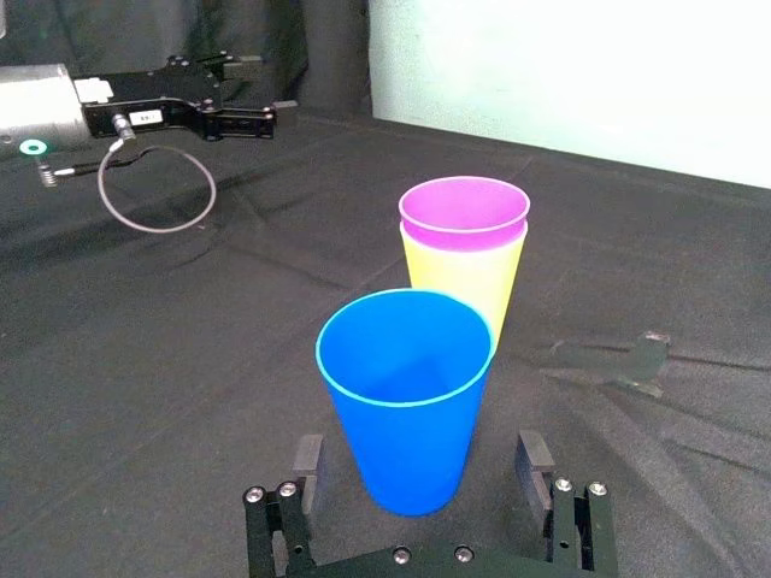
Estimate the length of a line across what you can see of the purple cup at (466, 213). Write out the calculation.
True size ≈ 6.2 cm
Endpoints: (401, 213), (527, 213)
Size in the image = 527 - 401 = 126 px
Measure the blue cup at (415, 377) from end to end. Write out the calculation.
True size ≈ 8.6 cm
Endpoints: (383, 293), (457, 484)
Size in the image = √((457 - 383)² + (484 - 293)²) = 205 px
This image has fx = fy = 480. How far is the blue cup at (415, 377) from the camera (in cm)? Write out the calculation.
Depth = focal length × true size / size in the image = 480 × 8.6 / 205 = 20.1 cm
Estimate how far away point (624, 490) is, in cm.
20.5
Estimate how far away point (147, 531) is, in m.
0.203
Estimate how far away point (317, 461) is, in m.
0.161
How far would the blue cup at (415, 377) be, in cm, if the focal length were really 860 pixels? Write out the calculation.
Depth = focal length × true size / size in the image = 860 × 8.6 / 205 = 36.1 cm
